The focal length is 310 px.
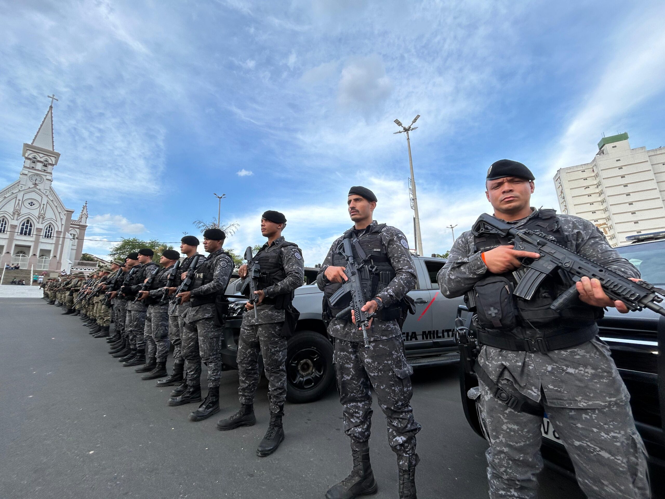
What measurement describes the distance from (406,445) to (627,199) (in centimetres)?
9753

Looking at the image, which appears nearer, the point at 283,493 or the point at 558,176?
the point at 283,493

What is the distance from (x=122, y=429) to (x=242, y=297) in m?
1.78

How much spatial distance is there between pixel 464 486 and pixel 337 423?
4.05 feet

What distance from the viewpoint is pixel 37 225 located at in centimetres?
4947

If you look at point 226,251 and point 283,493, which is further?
point 226,251

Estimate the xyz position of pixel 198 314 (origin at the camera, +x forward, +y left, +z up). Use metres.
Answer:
(3.34, 1.45, -0.70)

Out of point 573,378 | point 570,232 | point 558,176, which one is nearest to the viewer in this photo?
point 573,378

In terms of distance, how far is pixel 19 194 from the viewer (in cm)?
4900

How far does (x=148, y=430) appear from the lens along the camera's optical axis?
2.77 m

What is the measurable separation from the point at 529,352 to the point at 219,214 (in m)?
25.1

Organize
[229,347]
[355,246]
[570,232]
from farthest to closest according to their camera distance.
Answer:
[229,347] → [355,246] → [570,232]

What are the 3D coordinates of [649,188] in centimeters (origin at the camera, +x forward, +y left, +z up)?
(6988, -7152, 1381)

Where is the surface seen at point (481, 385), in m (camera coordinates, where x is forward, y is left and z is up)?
(1.49, -0.72, -0.65)

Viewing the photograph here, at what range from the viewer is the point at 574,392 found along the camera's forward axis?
48.2 inches

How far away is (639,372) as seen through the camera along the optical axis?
4.70 feet

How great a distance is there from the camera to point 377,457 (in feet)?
7.76

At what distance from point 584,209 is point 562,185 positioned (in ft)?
25.6

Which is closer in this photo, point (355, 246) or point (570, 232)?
point (570, 232)

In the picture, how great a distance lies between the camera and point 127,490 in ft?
6.38

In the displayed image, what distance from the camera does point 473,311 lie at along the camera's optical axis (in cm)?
153

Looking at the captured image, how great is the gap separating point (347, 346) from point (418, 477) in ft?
3.37

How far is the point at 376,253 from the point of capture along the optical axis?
2.21 meters
